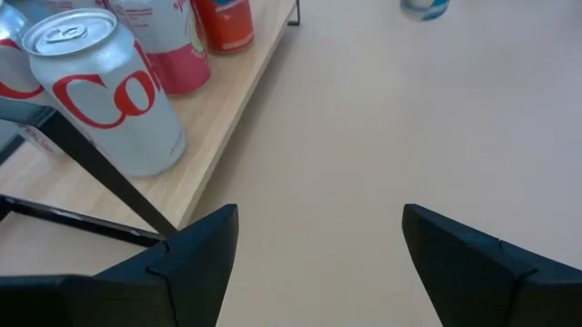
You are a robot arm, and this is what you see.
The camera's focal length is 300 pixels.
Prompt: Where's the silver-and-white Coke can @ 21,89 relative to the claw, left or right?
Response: Left.

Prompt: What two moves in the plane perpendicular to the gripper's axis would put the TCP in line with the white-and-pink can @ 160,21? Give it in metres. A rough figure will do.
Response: Left: 0.12 metres / up: 0.09 metres.

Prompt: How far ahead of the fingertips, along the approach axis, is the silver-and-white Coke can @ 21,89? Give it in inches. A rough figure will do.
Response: 5 inches.

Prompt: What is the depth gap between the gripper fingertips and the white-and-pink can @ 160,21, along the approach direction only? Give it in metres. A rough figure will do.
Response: 0.18 metres.

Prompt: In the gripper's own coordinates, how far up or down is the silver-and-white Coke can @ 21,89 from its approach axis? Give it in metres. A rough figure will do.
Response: Up: 0.04 metres.

